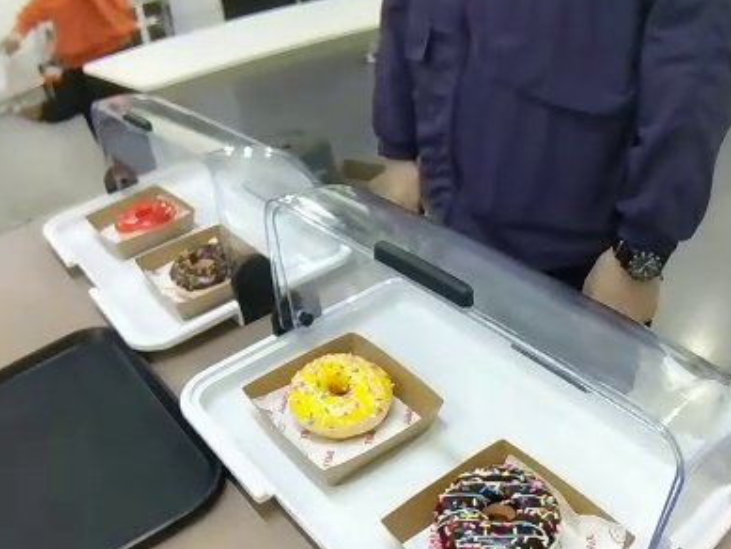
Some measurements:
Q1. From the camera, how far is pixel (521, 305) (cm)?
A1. Roughly 44.2 cm.

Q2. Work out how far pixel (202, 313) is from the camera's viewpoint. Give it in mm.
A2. It's 780 mm away.

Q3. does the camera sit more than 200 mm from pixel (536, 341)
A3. Yep.

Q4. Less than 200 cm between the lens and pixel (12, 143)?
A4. Nope.

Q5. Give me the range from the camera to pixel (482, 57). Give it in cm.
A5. I'd say 77.1 cm.

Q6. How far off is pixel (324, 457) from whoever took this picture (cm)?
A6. It's roughly 57.1 cm from the lens.

